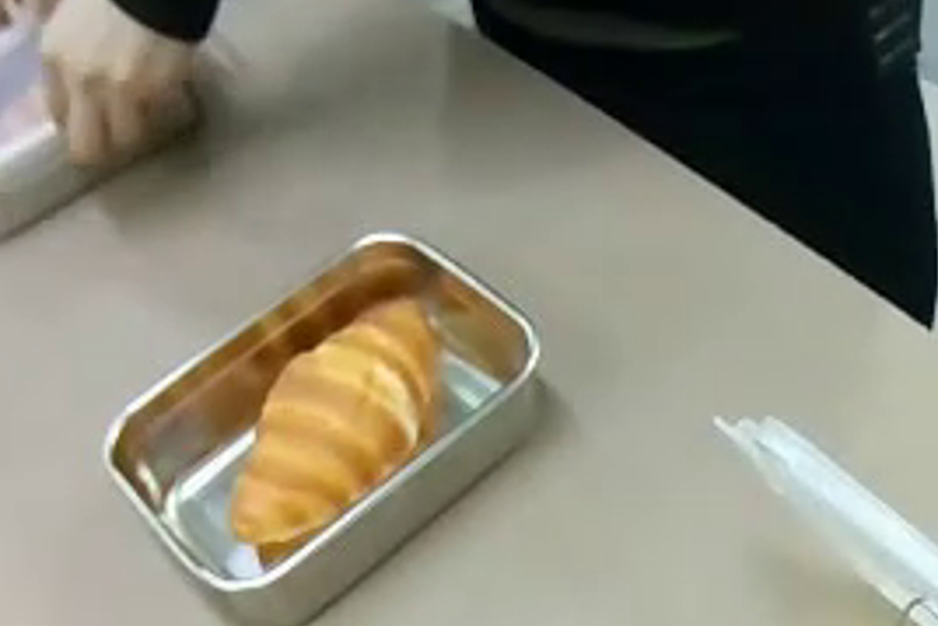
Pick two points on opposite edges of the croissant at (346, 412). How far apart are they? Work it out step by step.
Actual size ≈ 12.8 cm
Edges: (229, 508), (435, 341)
Apparent size = √((435 - 229)² + (508 - 341)²) = 265 px
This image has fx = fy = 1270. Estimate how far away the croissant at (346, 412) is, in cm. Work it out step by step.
Depth = focal length · actual size / apparent size = 1270 · 12.8 / 265 = 61.3 cm
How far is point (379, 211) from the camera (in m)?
0.698
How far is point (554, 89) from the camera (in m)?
0.747
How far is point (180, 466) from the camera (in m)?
0.588
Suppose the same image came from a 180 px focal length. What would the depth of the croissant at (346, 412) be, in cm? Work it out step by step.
Depth = focal length · actual size / apparent size = 180 · 12.8 / 265 = 8.7 cm
